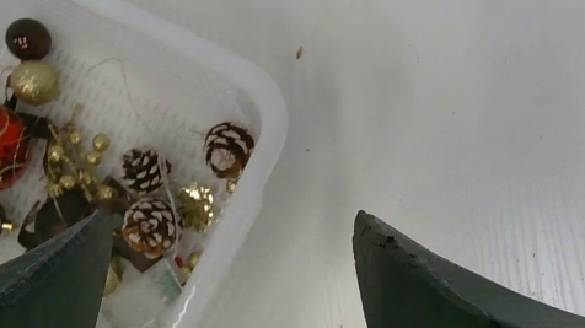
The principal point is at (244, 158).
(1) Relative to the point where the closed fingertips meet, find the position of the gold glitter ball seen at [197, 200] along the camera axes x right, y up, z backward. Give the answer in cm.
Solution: [-3.2, -1.2, -21.8]
